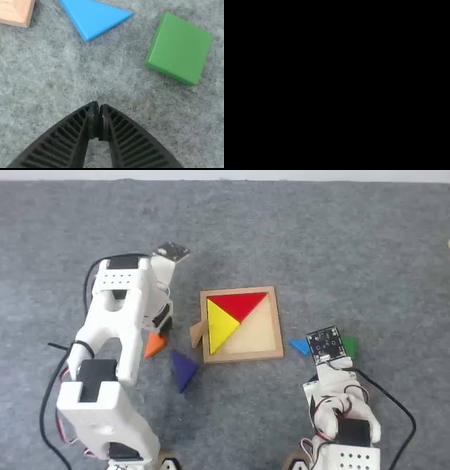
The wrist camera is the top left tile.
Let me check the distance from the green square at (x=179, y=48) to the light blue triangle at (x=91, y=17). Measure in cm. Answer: 5.7
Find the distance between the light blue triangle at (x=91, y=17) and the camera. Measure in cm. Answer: 13.4
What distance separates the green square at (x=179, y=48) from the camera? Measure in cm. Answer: 14.1
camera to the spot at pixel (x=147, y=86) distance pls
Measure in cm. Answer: 14.6
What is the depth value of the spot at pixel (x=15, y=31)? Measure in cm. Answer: 13.4
